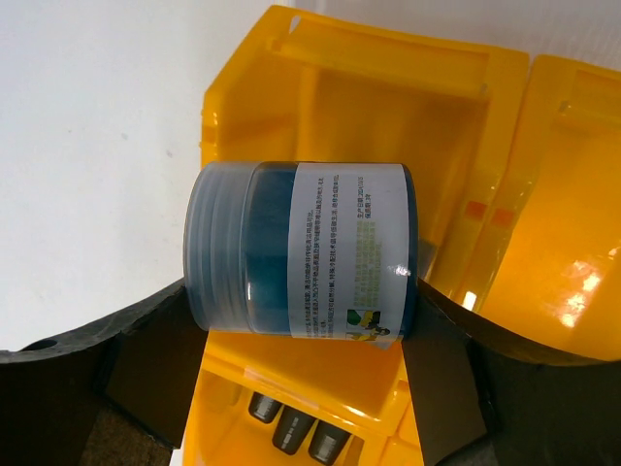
The spot at [210, 70] is farther from the camera than the spot at [506, 46] by 56mm.
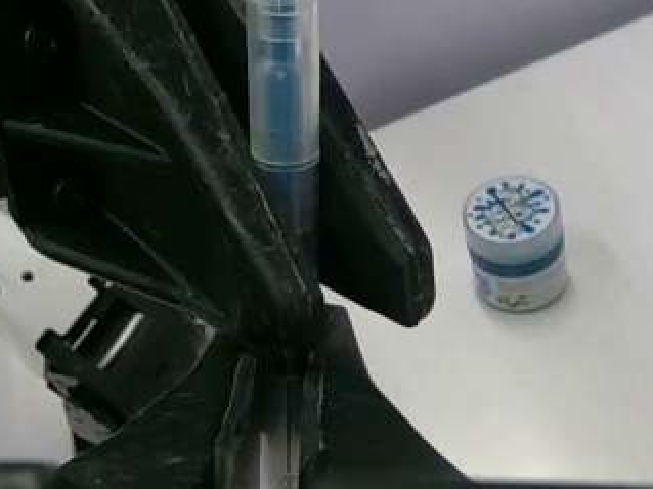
The spot at [631, 5] is farther from the camera than the spot at [414, 410] by 263mm.
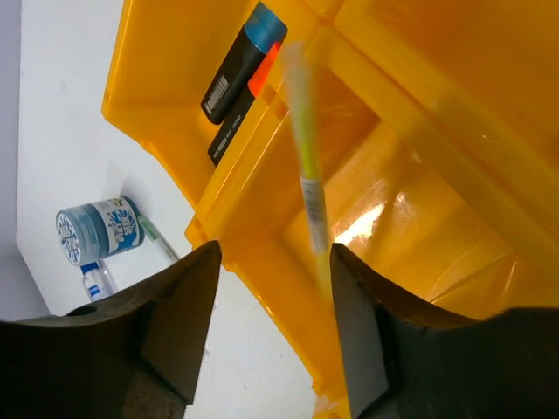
The spot at [190, 171] is farther from the camera than the spot at [369, 245] by 50mm.
